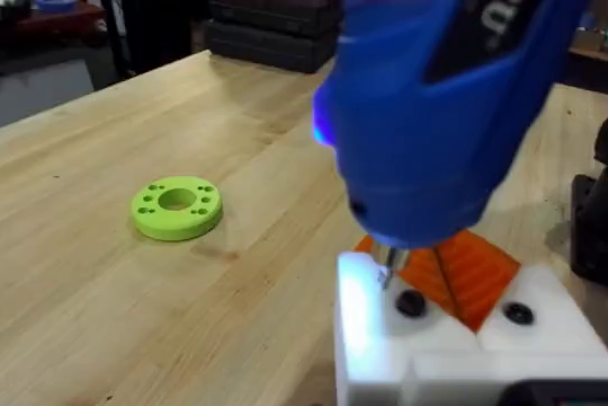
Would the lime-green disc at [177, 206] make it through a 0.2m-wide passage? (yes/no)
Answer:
yes
